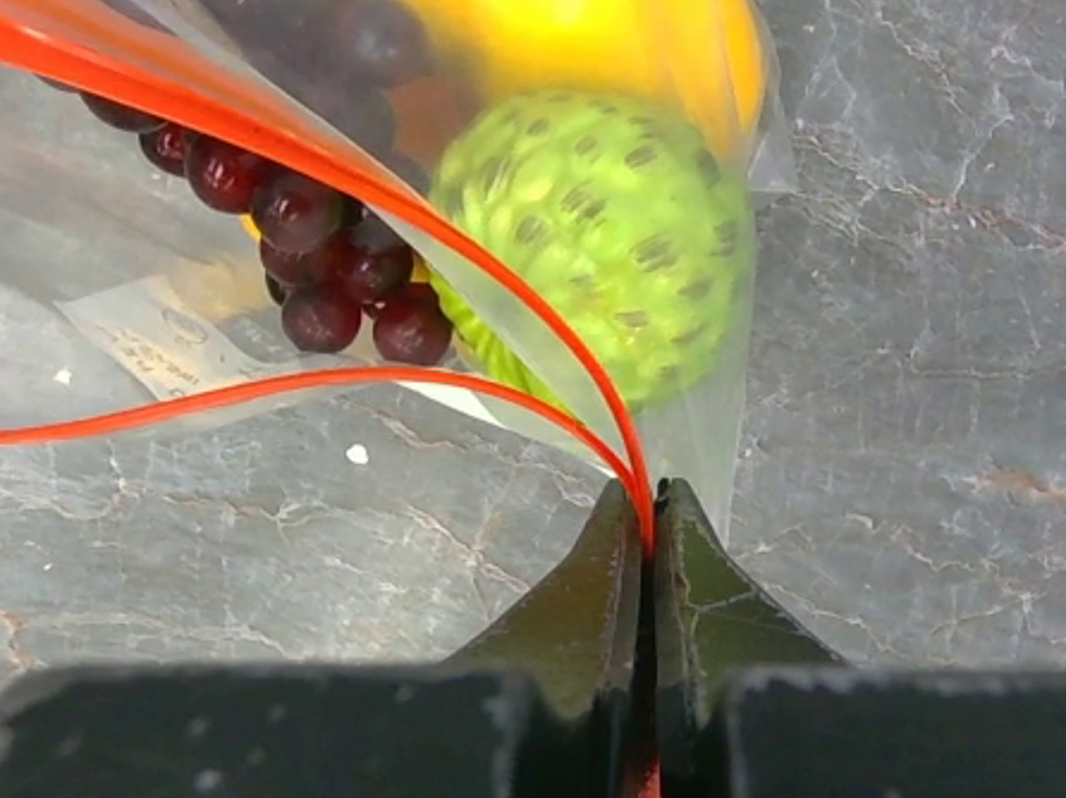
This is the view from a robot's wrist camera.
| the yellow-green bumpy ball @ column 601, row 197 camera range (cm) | 19 |
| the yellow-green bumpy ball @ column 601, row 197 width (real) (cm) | 7 |
